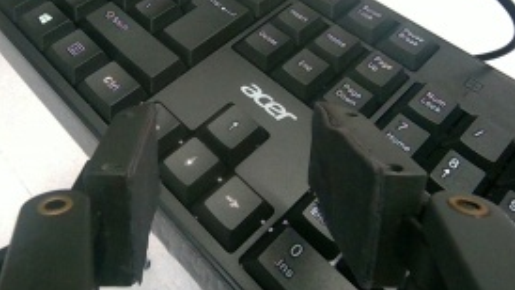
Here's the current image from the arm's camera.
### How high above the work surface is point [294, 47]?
Its height is 2.0 cm.

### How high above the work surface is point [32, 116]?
Its height is 0.0 cm.

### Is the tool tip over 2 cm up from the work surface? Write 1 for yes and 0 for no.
1

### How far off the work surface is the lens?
It's 13.6 cm up.

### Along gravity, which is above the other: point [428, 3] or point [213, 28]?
Point [213, 28] is higher.

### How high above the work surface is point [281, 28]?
It's 2.1 cm up.

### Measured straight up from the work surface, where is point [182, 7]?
It's 2.0 cm up.

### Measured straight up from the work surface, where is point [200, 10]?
It's 2.3 cm up.

